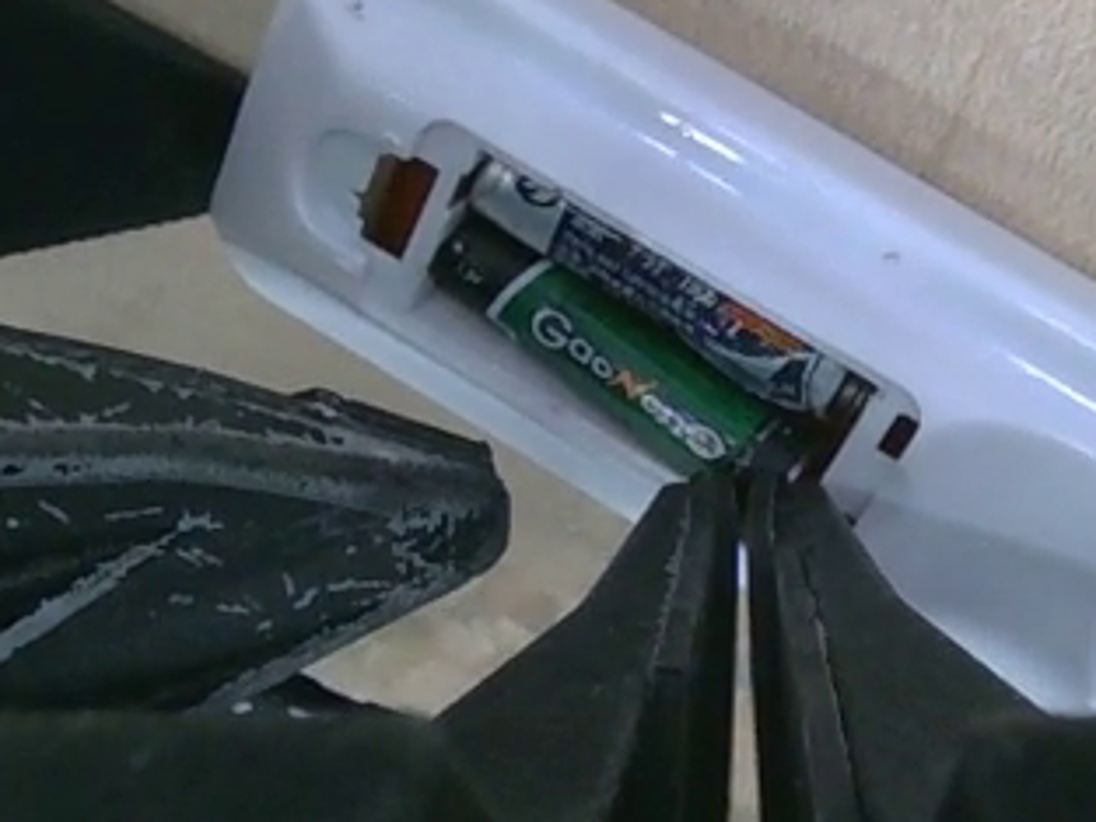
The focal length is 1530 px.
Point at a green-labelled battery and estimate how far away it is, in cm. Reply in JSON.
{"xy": [607, 348], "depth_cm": 15.3}
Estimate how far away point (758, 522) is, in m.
0.129
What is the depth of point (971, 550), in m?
0.148
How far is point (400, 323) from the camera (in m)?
0.160
